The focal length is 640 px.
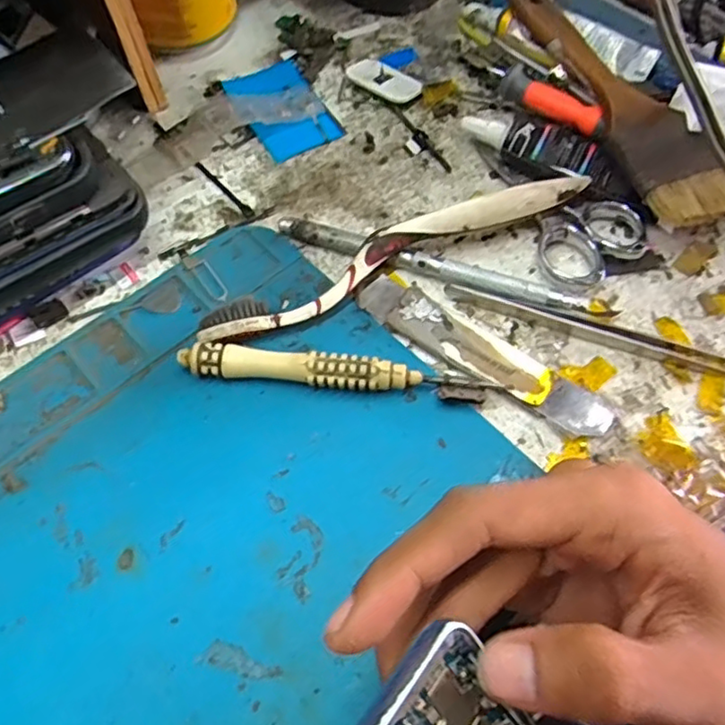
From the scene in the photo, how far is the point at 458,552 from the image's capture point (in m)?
0.141

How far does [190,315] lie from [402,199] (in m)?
0.113

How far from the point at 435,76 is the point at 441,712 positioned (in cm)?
30.6

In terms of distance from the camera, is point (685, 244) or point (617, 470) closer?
point (617, 470)

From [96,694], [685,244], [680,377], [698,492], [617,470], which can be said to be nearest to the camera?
[617,470]

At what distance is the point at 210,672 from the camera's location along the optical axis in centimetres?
20.4

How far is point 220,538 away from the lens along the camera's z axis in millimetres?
226

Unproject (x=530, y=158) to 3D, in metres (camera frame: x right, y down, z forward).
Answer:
(0.080, -0.095, 0.302)

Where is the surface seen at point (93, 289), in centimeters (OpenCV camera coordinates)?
(-11.5, -3.1, 28.3)

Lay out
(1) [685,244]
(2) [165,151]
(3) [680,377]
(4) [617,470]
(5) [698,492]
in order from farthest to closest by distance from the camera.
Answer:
(2) [165,151], (1) [685,244], (3) [680,377], (5) [698,492], (4) [617,470]

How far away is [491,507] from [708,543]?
5.6cm

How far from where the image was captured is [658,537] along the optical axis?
145 millimetres

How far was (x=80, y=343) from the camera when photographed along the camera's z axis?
0.876 feet

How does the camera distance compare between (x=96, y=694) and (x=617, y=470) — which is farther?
(x=96, y=694)

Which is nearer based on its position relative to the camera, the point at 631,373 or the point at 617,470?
the point at 617,470

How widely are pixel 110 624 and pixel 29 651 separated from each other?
2.7 cm

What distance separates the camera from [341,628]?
0.135m

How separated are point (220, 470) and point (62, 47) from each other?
170 millimetres

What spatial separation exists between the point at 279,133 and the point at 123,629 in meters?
0.232

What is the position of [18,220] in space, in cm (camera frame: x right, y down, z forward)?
(-12.0, -4.9, 23.4)

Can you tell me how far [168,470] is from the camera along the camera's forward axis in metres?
0.238

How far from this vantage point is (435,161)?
1.033ft

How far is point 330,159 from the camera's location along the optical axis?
0.319 m
